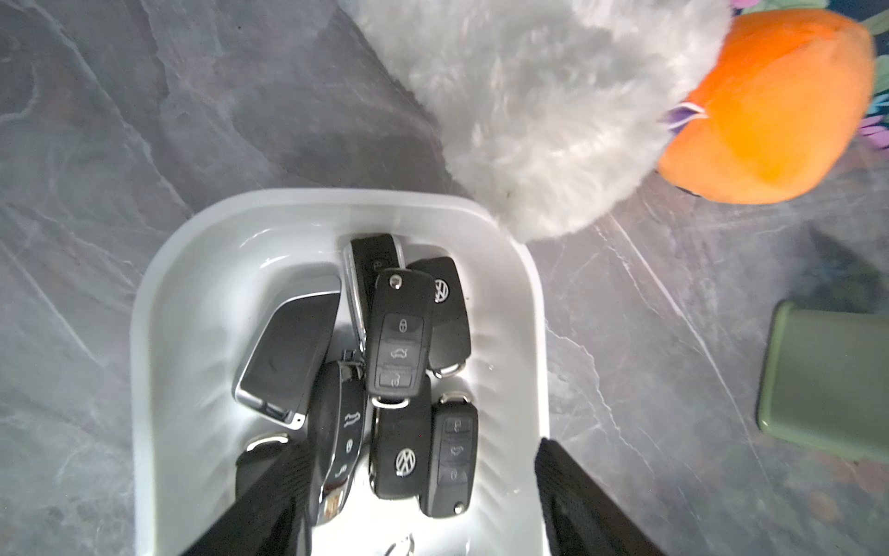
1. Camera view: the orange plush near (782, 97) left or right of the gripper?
right
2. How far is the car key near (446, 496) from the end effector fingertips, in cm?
11.7cm
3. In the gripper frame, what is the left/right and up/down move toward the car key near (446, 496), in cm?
right: 1.0cm, down: 10.6cm
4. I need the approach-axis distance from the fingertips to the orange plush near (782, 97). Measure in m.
0.136m
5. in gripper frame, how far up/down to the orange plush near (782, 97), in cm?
up: 9.5cm
